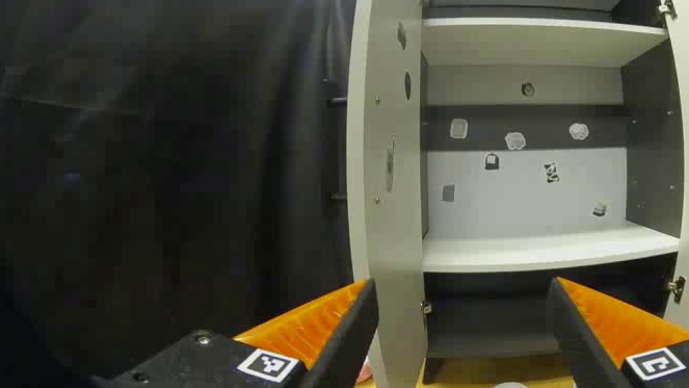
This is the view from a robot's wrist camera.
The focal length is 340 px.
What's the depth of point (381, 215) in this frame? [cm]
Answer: 30.3
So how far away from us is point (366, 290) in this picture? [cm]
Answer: 15.8
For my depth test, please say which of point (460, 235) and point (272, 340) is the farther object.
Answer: point (460, 235)
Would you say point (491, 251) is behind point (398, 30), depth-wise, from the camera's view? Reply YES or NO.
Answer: YES.
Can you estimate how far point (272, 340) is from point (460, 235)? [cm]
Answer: 67.9
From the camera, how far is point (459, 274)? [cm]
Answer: 69.6
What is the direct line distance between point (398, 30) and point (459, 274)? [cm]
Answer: 58.7
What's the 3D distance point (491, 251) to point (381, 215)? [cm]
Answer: 32.8
